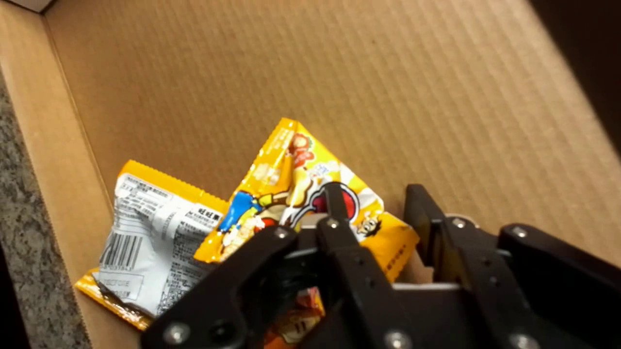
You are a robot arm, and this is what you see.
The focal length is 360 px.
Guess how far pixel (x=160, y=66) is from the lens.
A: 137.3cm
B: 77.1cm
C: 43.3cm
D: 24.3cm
D
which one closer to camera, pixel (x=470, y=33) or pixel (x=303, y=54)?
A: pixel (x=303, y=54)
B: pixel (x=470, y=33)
B
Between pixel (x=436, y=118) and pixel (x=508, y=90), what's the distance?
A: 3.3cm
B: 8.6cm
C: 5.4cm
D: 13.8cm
A
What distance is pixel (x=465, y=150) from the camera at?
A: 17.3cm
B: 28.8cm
A
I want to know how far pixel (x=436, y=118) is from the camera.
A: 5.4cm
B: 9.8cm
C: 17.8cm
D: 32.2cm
C
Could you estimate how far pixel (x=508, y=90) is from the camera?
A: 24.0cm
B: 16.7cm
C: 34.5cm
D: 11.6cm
B
